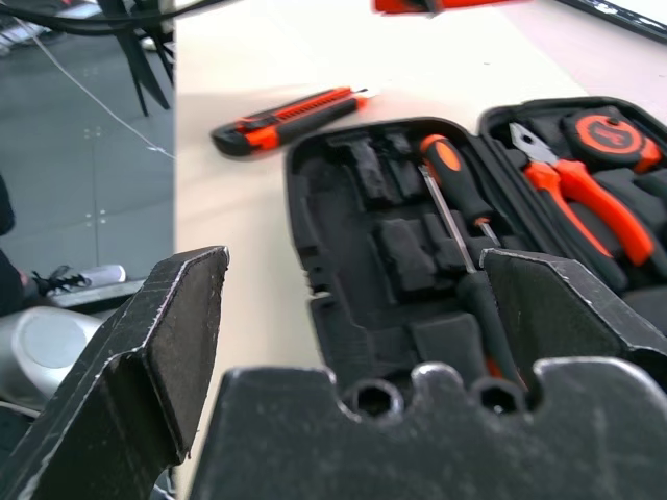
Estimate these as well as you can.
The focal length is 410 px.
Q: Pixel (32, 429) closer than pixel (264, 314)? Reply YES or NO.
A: YES.
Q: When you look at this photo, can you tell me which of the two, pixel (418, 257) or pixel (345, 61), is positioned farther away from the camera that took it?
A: pixel (345, 61)
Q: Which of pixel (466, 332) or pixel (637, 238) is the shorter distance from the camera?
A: pixel (466, 332)
